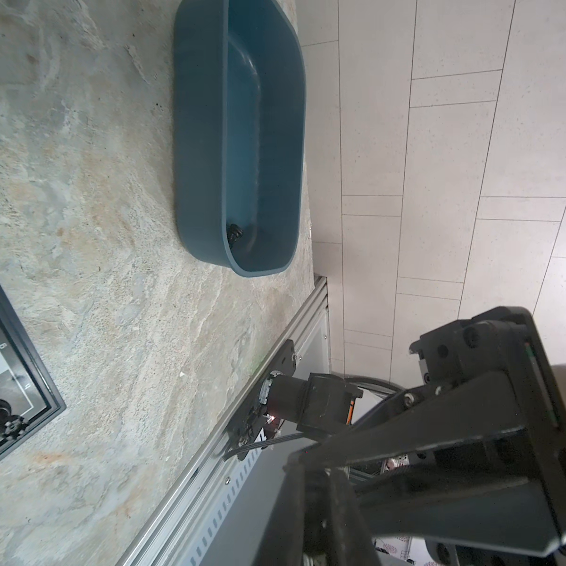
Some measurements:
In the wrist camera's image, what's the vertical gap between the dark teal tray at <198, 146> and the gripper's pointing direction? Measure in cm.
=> 7.7 centimetres up.
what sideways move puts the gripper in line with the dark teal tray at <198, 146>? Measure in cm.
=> 9.1 centimetres left.
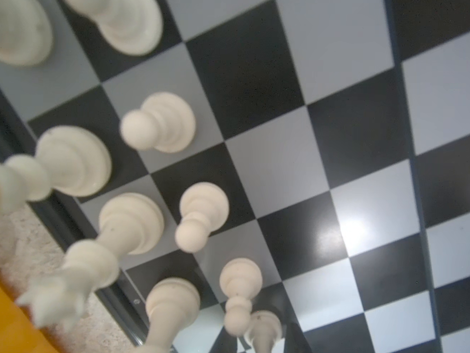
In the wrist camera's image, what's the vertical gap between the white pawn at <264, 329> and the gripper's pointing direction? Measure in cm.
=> 0.1 centimetres up.
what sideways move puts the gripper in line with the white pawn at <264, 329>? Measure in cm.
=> 0.3 centimetres right.
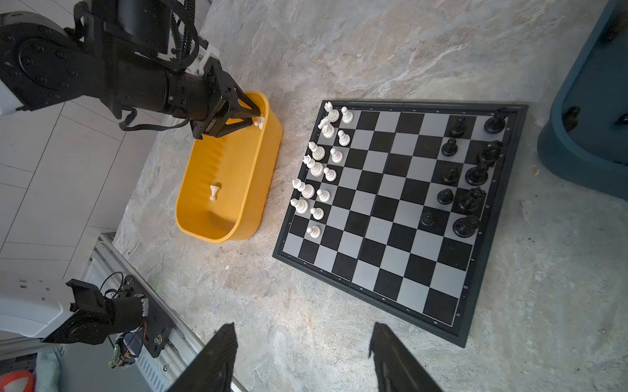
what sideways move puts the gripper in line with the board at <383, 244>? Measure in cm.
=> 10.4 centimetres right.
